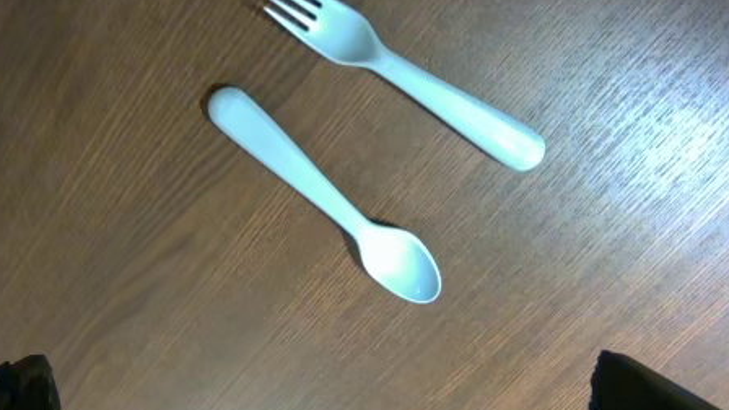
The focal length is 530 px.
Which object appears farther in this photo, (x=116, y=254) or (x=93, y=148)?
(x=116, y=254)

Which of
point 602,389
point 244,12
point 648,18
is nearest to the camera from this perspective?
point 602,389

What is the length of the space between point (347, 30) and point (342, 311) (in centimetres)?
15.9

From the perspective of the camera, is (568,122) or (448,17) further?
(568,122)

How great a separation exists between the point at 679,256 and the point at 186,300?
0.940 feet

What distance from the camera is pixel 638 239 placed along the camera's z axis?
0.317 metres

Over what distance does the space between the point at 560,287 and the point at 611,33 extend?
0.468 ft

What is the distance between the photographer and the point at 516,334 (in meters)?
0.331

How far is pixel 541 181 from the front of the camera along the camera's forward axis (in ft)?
0.973

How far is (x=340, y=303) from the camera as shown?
1.018 feet

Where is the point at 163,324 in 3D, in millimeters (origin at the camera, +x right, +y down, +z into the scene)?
(-119, 71, 303)

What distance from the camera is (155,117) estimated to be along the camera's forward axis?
25.9 cm

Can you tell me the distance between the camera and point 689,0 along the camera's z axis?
271 mm

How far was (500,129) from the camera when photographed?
10.87 inches

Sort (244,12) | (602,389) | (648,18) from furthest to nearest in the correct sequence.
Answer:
(648,18), (244,12), (602,389)

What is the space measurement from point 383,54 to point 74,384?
26.9 centimetres

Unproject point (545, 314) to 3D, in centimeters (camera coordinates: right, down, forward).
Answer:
(10.7, 6.5, 32.8)

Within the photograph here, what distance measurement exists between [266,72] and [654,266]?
24.8cm

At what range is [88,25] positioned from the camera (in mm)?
240

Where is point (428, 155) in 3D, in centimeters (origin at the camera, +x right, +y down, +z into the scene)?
(3.3, -2.6, 28.3)

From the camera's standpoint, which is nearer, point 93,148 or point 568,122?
point 93,148

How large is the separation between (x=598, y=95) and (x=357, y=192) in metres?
0.134

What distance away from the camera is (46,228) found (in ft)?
0.898
